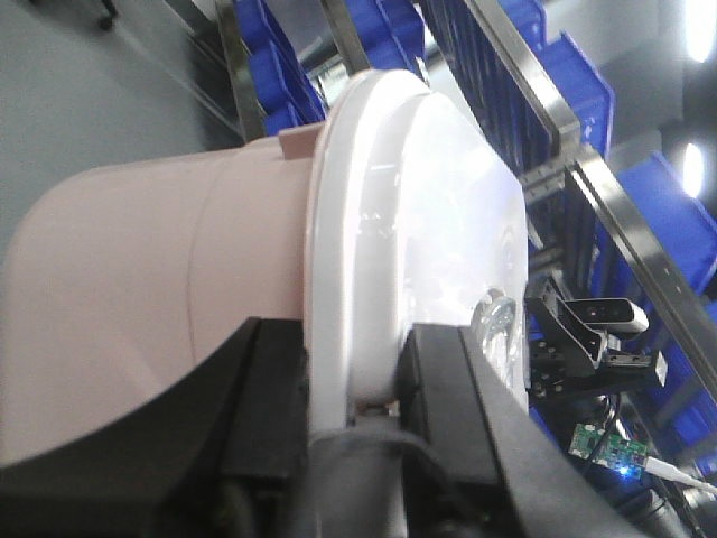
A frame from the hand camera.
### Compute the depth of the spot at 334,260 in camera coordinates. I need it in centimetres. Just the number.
11

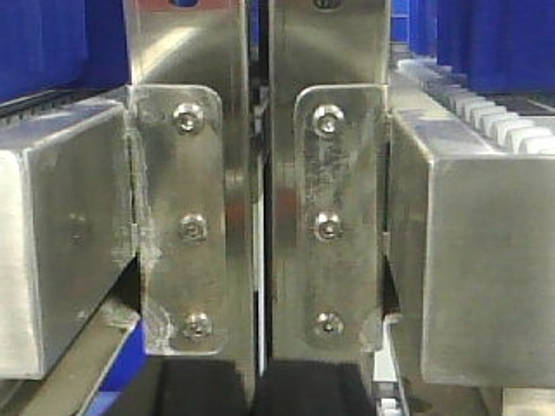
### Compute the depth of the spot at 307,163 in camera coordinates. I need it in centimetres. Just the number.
36

